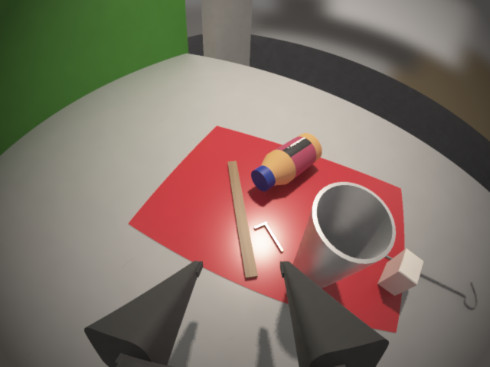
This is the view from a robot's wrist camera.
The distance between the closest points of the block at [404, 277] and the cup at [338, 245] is 5.6 centimetres.
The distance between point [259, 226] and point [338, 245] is 9.1 centimetres.
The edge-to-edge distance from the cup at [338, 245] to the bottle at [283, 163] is 7.9 centimetres.
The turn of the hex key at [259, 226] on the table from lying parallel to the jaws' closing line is 63 deg.
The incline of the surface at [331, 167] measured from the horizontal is 0 deg.
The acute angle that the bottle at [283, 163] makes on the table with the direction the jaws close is 42 deg.
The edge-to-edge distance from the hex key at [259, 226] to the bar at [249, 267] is 0.6 centimetres.
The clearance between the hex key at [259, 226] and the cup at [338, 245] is 1.5 centimetres.
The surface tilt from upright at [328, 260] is 5 deg.
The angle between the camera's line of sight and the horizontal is 49 deg.
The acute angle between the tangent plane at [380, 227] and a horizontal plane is 85 deg.
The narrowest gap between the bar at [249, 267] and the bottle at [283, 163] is 1.7 centimetres.
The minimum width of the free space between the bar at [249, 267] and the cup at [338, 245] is 3.6 centimetres.
